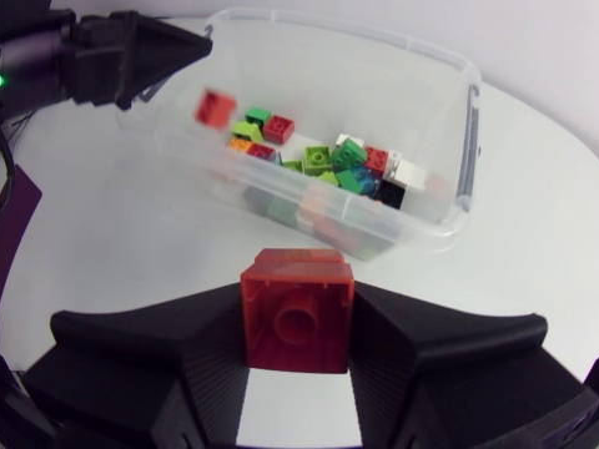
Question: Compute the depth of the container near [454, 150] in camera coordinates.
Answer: Close to 19.5 centimetres.

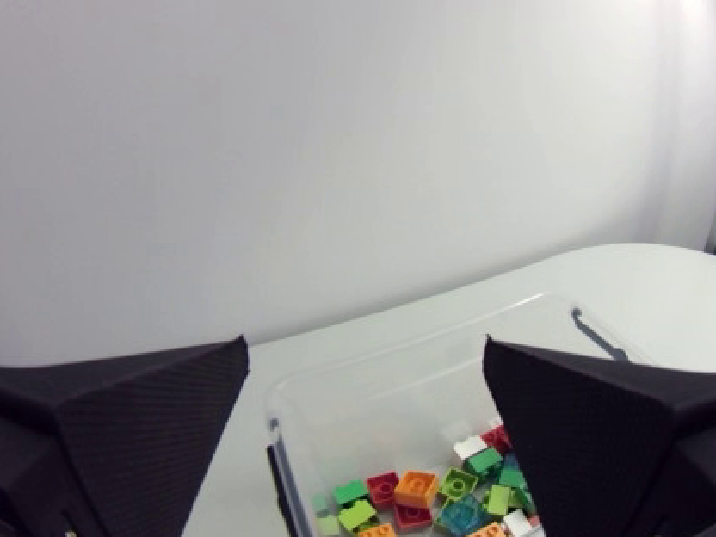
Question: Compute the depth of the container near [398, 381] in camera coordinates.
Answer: Close to 30.8 centimetres.

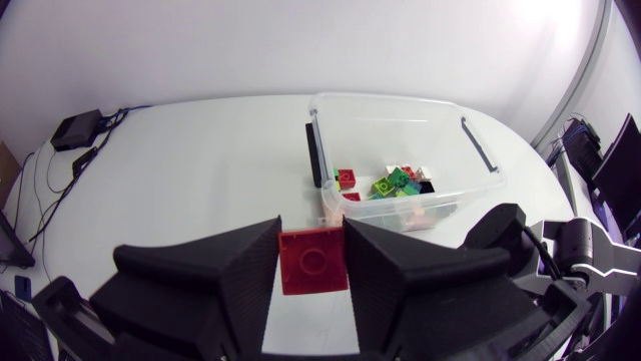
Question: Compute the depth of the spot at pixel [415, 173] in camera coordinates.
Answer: Close to 44.3 centimetres.

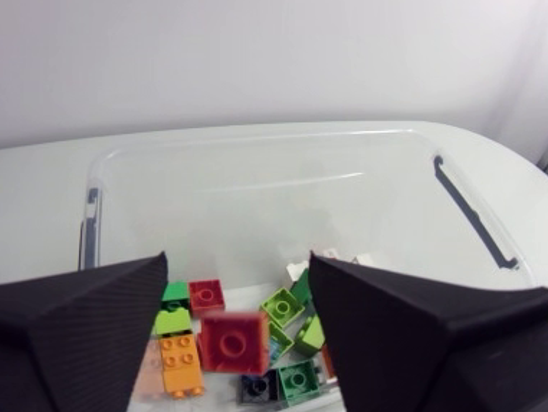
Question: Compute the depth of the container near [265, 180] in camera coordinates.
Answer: Close to 24.9 centimetres.

